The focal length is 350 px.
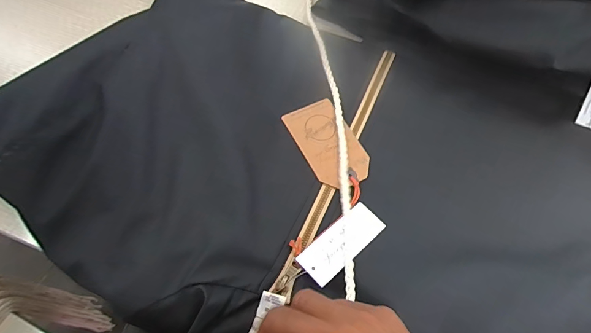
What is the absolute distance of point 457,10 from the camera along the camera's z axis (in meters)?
0.35

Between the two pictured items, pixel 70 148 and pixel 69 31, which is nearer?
pixel 70 148

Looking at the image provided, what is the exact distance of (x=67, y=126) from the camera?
1.002 feet

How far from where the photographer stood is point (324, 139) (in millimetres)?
362

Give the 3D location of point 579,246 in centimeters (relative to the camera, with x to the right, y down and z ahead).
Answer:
(24.7, 6.9, 30.6)

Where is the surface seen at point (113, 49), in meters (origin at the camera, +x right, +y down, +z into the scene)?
(-0.175, -0.112, 0.338)

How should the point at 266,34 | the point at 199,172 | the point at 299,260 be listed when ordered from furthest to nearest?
the point at 266,34 → the point at 199,172 → the point at 299,260

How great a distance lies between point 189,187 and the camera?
0.32 meters

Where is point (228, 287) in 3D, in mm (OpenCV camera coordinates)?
(-53, 97, 283)

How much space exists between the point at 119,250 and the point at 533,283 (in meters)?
0.35

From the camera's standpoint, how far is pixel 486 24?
1.126ft

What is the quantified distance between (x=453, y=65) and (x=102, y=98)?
36.2cm

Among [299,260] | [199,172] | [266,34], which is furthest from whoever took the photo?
[266,34]

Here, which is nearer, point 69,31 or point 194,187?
point 194,187

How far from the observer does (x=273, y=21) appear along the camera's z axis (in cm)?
41.8

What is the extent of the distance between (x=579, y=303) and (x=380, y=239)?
0.529ft

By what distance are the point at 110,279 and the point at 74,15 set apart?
32.8cm

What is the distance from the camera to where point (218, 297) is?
27.5 centimetres

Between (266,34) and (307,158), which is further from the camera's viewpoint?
(266,34)

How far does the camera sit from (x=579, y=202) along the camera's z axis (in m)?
0.32

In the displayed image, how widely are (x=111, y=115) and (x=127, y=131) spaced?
0.02 metres

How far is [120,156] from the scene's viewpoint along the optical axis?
1.016 feet

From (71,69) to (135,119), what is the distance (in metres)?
0.07
